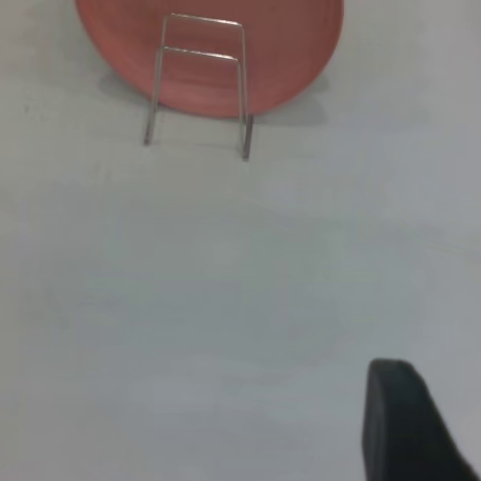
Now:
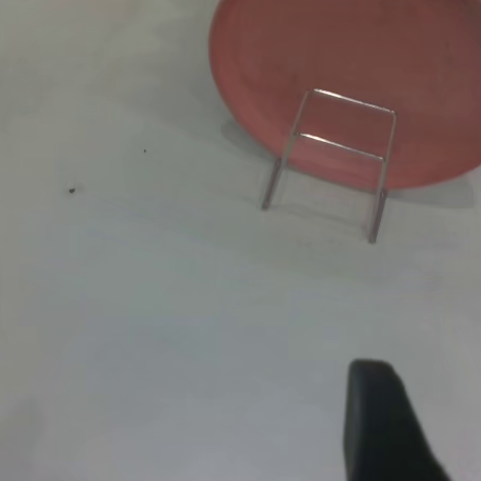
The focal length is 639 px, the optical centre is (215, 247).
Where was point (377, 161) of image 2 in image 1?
[238, 89]
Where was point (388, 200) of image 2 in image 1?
[255, 125]
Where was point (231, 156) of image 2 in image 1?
[108, 105]
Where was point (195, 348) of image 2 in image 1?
[96, 267]
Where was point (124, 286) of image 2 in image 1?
[20, 224]
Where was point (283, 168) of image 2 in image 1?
[158, 107]
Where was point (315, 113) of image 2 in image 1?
[177, 51]
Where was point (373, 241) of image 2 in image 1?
[246, 159]
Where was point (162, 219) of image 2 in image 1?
[50, 164]
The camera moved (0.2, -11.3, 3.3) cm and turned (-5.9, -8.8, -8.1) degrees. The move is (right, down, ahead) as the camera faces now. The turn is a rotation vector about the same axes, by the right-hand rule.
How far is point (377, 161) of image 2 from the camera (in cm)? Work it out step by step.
Same point in image 1: (238, 89)
Lens distortion: small
Without the rotation = (238, 89) rotated by (5.9, 8.8, 8.1) degrees = (368, 25)
Shift in y = 25 - 161 = -136 px
Pixels from centre = 25 - 247 = -222 px
Depth = (focal length * move down - pixels from centre * move ahead) / shift = (639 * (-11.3) - (-222) * 3.3) / (-136) = (-7220.7 - (-732.6)) / (-136) = -6488.1 / (-136) = 47.7 cm
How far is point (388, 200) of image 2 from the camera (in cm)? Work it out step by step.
Same point in image 1: (255, 125)
Lens distortion: small
Without the rotation = (255, 125) rotated by (5.9, 8.8, 8.1) degrees = (380, 66)
Shift in y = 66 - 200 = -134 px
Pixels from centre = 66 - 247 = -181 px
Depth = (focal length * move down - pixels from centre * move ahead) / shift = (639 * (-11.3) - (-181) * 3.3) / (-134) = (-7220.7 - (-597.3)) / (-134) = -6623.4 / (-134) = 49.4 cm
